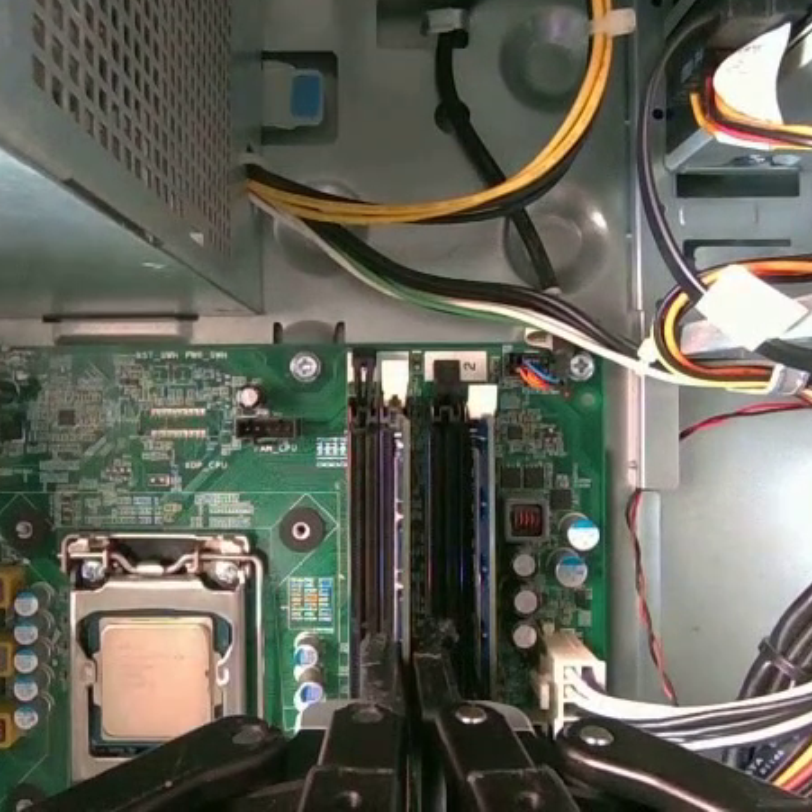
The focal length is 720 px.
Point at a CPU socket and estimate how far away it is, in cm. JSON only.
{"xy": [168, 654], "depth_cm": 18.4}
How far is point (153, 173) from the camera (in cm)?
10.7
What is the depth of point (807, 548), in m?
0.20
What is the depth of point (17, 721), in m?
0.18
